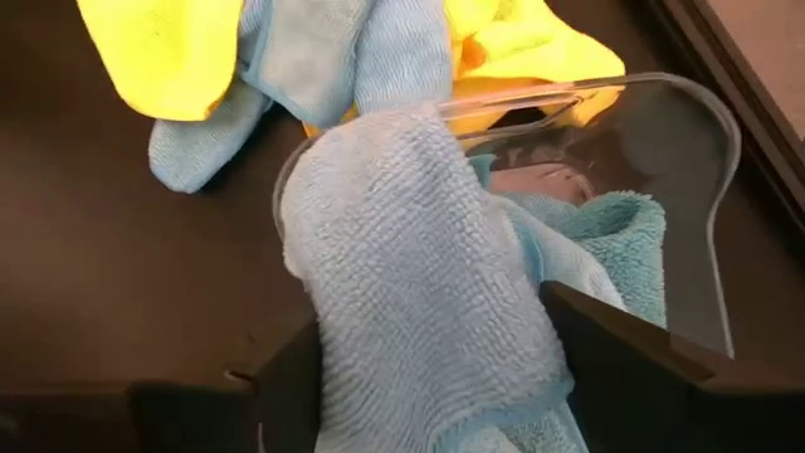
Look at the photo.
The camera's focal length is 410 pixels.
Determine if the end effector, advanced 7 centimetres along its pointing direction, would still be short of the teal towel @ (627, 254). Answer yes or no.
no

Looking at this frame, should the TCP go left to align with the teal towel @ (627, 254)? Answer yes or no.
no

